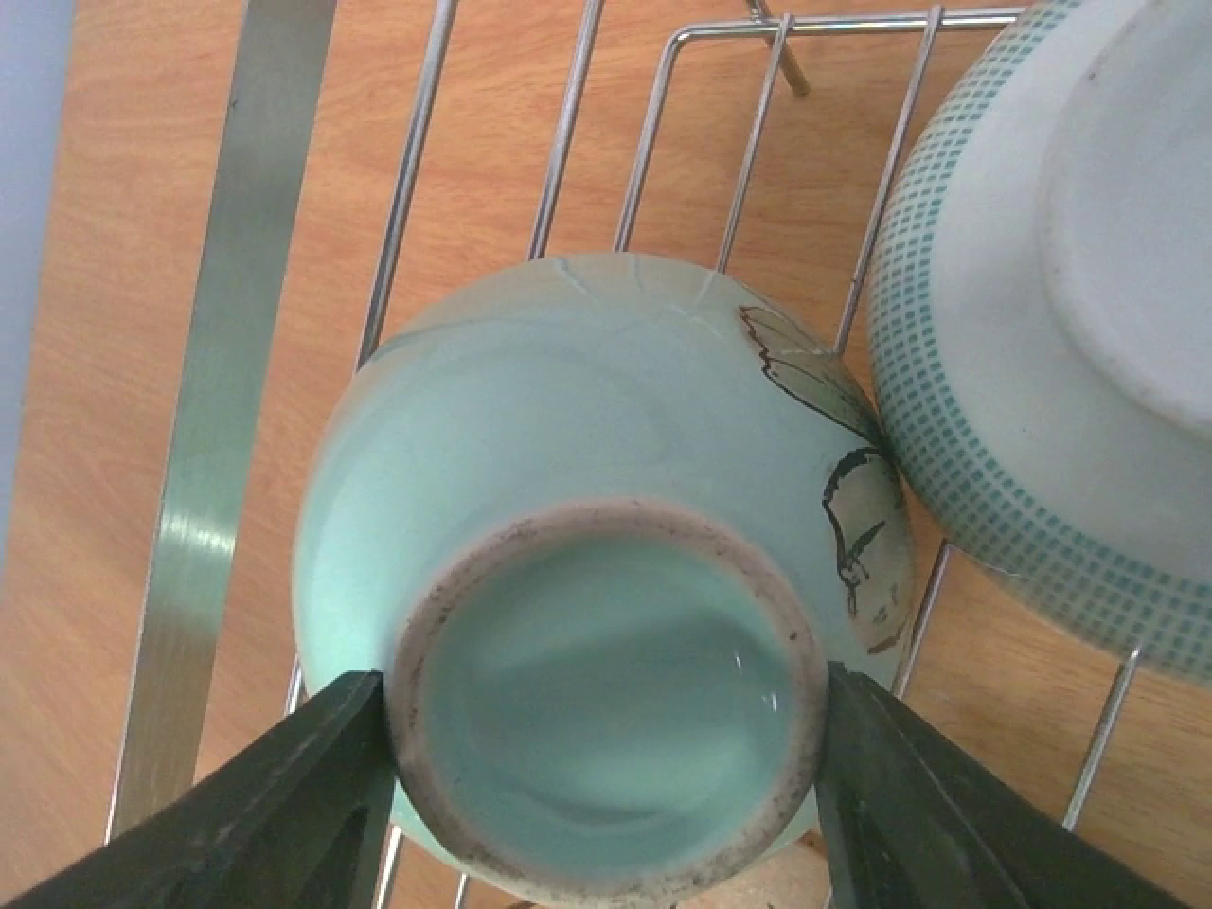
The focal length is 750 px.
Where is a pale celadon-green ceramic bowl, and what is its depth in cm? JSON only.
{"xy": [570, 476], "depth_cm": 8.7}
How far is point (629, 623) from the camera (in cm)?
8.8
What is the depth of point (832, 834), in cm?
8.4
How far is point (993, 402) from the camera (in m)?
0.089
